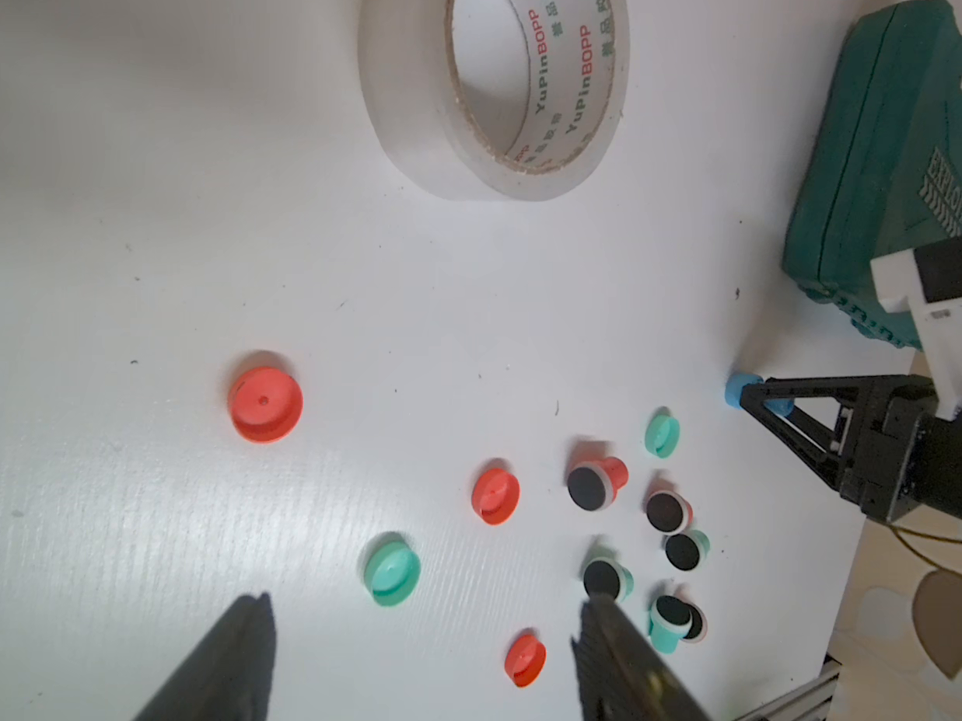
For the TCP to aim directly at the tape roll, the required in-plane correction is three centimetres right and ten centimetres up.
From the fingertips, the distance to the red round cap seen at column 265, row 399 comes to twelve centimetres.
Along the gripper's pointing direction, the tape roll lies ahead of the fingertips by nineteen centimetres.
